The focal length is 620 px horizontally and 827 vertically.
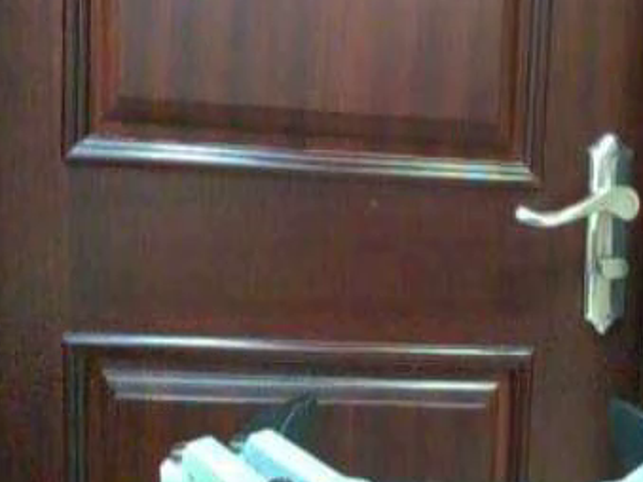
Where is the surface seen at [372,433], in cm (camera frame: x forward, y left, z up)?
(65.6, -5.6, -15.1)

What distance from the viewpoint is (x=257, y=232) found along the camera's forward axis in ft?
2.14

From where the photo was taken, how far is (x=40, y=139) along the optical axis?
2.207ft

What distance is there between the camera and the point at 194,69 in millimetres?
648

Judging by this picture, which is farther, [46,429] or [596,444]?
[46,429]

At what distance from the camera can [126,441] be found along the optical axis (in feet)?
2.26

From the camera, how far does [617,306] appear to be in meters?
0.60

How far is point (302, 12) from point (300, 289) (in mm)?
210

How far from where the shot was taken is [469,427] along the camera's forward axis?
2.110 feet

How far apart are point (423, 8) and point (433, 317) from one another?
0.24 metres

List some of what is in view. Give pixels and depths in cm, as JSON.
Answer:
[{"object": "dark wooden door", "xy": [310, 128], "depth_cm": 63.7}]

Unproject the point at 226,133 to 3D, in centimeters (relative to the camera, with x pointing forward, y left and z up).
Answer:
(64.8, 9.2, 8.1)

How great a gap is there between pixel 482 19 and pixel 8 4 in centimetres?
46.8

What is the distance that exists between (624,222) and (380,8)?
29.7cm

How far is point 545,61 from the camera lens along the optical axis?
0.60 m

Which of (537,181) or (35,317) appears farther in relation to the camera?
(35,317)

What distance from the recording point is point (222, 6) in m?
0.64
